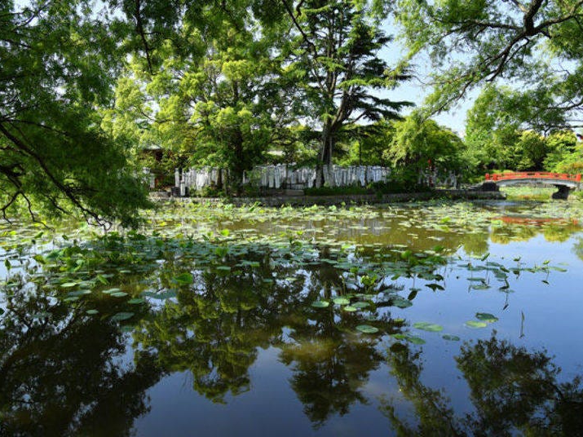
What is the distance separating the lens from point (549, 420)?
196 centimetres

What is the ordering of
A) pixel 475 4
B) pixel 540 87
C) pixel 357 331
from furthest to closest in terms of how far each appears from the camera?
pixel 540 87 → pixel 475 4 → pixel 357 331

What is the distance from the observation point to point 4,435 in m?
1.80

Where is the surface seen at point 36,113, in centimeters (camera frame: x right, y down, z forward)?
(-267, -110, 395)

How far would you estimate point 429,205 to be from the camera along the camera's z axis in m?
17.0

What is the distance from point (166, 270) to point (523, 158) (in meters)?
47.6

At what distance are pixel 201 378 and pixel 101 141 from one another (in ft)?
10.6

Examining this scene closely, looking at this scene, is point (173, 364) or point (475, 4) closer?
point (173, 364)

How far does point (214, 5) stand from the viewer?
16.6ft

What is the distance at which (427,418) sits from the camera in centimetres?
196

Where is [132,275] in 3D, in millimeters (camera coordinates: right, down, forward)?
(-1905, 688, 4528)

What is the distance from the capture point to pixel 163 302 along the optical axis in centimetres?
370

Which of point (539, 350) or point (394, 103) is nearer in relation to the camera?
point (539, 350)

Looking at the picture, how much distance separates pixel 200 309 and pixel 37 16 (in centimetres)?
369

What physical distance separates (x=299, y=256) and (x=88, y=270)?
2768mm

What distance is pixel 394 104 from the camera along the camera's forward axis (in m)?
18.3

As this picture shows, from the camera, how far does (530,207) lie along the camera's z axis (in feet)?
55.2

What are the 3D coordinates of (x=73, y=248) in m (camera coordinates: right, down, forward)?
(-2.87, 0.39, 4.97)

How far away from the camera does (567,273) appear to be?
495 centimetres

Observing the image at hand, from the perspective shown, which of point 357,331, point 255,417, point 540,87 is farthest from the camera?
point 540,87

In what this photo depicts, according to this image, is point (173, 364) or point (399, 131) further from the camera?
point (399, 131)

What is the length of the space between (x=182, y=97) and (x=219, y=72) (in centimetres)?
195

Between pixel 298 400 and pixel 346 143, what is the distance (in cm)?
2296
